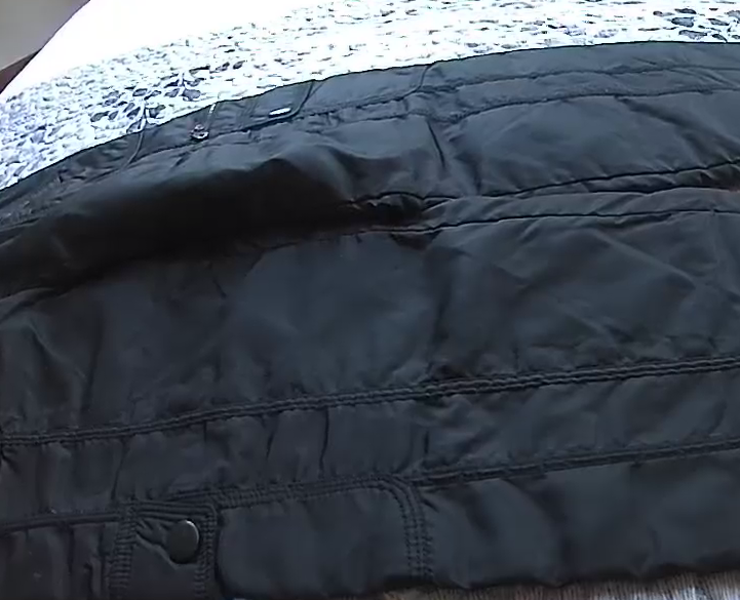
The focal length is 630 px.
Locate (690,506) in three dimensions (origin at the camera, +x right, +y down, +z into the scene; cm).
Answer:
(12.2, 7.8, 21.1)

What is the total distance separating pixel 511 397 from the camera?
263mm

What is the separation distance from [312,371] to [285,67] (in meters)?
0.41

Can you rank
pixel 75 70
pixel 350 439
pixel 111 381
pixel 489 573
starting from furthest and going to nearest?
pixel 75 70 → pixel 111 381 → pixel 350 439 → pixel 489 573

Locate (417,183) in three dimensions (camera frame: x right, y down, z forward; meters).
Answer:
(0.024, -0.066, 0.351)

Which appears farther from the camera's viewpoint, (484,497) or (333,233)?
(333,233)

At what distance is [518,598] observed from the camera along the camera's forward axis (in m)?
0.21

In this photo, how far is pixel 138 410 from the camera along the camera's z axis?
0.31 metres

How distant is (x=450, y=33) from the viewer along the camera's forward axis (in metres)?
0.57

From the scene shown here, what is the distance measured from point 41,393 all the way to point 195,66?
46.1cm

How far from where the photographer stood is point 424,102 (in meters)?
0.42

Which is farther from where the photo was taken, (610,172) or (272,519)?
(610,172)

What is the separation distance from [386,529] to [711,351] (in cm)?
16.2

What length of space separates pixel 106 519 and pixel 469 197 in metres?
0.25

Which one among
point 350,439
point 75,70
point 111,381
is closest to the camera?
point 350,439

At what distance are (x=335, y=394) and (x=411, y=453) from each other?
4.8 centimetres

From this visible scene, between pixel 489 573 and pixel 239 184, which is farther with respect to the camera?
pixel 239 184

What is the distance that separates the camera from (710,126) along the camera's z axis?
343 mm

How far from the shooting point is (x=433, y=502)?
0.24 meters

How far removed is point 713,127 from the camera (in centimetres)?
34.2

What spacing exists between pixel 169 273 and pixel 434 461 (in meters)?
0.21

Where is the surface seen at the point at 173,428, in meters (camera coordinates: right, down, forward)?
(-0.098, 0.058, 0.297)

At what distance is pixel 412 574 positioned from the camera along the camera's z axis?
226 millimetres
